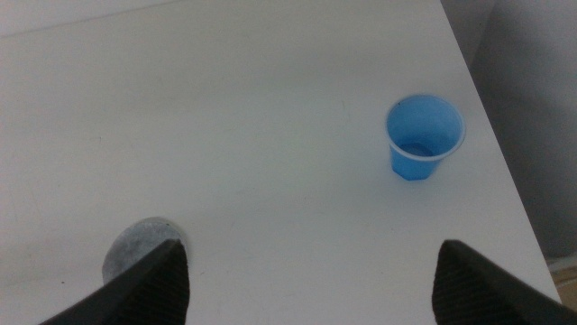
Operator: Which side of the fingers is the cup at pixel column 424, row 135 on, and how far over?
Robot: Something like 135 mm right.
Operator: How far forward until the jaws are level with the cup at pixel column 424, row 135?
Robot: Around 312 mm to go.
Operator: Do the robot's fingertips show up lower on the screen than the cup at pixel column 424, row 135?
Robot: Yes.
